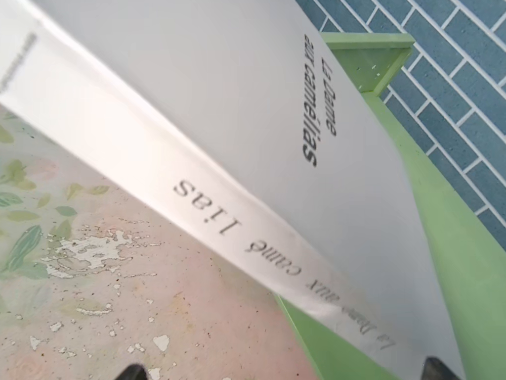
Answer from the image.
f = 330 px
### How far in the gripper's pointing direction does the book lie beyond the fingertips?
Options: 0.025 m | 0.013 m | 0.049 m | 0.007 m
0.025 m

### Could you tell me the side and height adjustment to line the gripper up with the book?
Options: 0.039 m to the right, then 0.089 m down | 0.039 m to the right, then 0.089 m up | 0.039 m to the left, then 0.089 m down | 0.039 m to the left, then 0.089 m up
0.039 m to the left, then 0.089 m up

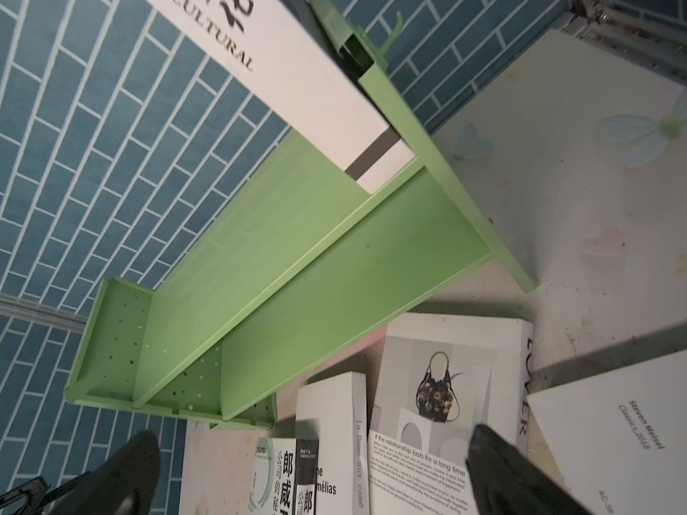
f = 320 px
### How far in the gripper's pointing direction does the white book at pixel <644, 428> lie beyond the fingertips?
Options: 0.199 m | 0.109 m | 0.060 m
0.109 m

